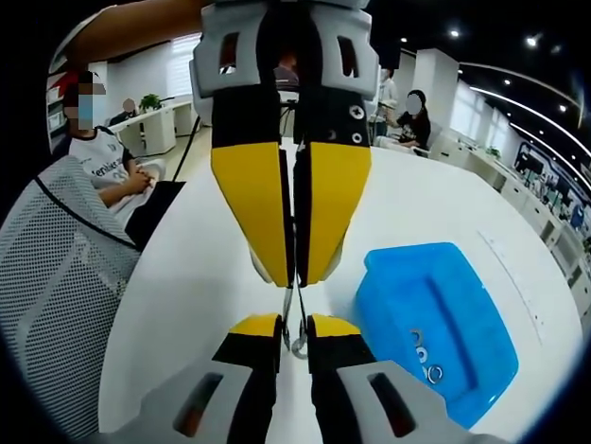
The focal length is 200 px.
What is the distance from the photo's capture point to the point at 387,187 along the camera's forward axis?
37.2 centimetres

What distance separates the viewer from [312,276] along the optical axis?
0.208 ft

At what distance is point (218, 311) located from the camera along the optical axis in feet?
0.501

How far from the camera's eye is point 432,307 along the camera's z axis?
161 millimetres

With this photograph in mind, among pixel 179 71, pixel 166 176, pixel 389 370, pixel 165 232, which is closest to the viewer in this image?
pixel 389 370

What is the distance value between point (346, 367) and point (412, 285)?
0.566ft

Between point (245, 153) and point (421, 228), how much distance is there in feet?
1.014

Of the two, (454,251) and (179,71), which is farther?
(179,71)

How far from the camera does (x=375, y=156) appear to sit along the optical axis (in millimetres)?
533

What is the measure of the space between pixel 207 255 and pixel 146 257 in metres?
0.082

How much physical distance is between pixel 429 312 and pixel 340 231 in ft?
0.594

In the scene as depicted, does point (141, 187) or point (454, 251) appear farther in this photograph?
point (141, 187)

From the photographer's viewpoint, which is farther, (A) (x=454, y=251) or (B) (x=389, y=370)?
(A) (x=454, y=251)

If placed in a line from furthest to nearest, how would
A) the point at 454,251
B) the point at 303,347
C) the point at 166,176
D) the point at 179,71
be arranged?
the point at 179,71
the point at 166,176
the point at 454,251
the point at 303,347

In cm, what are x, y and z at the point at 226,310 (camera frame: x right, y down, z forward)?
(-6.0, 7.7, 15.5)

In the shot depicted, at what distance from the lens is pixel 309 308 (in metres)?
0.165

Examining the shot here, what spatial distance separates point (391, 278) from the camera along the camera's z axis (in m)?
0.174

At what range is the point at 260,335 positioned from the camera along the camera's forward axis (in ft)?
0.255

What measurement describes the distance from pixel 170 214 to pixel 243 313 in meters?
0.190

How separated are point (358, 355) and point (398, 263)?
12.3 cm

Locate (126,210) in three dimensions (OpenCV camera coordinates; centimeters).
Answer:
(-59.8, -4.2, 51.8)

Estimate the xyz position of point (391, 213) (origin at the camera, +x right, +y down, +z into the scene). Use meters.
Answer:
(0.157, -0.014, 0.299)

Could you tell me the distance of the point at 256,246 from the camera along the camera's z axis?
58mm
